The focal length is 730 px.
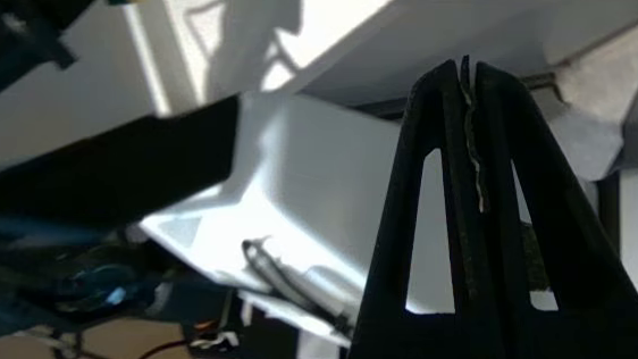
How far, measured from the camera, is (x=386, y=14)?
0.647 metres

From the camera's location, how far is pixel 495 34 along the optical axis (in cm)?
92.5

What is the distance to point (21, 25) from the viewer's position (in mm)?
543

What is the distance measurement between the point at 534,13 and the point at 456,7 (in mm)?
215

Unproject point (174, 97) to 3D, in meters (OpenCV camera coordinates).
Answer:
(-0.169, -0.099, 0.888)

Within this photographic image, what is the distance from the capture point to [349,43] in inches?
27.43

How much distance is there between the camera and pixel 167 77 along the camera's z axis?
2.911ft

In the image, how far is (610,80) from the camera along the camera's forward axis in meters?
1.411

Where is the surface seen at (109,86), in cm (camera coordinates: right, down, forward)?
(-23.7, -10.8, 86.5)

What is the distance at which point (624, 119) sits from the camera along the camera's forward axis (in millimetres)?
1268

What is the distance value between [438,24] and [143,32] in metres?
0.359

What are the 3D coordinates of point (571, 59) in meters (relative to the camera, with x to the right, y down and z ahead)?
(0.523, -0.248, 1.459)

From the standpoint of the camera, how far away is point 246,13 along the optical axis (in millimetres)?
776

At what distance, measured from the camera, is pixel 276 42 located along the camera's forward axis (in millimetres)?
749
